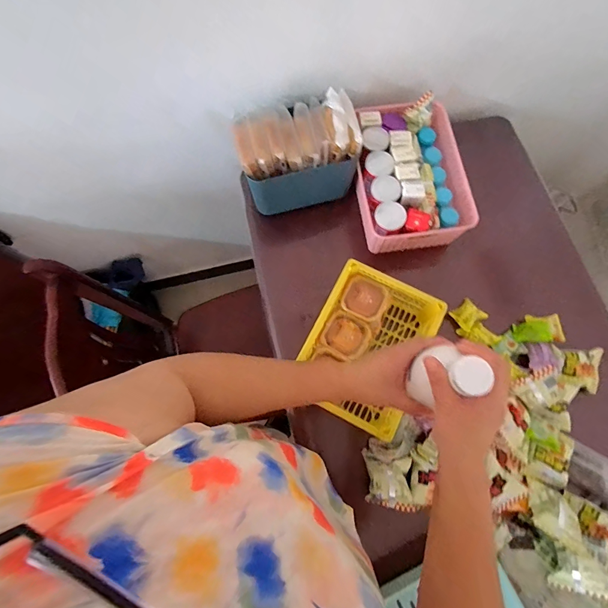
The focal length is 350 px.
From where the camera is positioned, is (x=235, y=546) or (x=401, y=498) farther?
(x=401, y=498)

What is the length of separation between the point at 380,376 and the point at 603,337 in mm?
683

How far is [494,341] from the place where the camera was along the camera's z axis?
29.26 inches

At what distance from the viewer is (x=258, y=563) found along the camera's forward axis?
0.263 m

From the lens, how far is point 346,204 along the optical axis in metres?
0.893

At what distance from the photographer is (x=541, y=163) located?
1345 mm

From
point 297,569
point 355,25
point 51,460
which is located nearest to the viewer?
point 51,460

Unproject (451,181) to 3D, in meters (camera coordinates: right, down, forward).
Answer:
(0.336, -0.277, 0.784)

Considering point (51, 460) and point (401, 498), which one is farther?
point (401, 498)

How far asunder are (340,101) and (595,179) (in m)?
1.118

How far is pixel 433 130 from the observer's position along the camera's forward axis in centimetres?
83.7

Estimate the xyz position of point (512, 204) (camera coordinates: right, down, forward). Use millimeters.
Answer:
(586, -279, 971)

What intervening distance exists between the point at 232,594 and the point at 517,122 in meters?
1.647

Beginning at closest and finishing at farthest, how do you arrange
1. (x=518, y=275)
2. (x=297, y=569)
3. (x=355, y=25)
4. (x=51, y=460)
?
(x=51, y=460) → (x=297, y=569) → (x=355, y=25) → (x=518, y=275)

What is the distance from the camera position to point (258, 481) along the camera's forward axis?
30.9cm

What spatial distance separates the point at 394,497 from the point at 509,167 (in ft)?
2.934

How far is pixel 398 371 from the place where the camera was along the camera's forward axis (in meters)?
0.445

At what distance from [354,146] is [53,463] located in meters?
0.701

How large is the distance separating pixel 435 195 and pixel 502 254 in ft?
1.244

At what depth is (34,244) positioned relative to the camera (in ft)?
3.474

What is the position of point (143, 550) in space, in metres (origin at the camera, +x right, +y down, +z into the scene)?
(-0.098, 0.149, 0.209)

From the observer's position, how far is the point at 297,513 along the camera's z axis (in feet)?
1.042
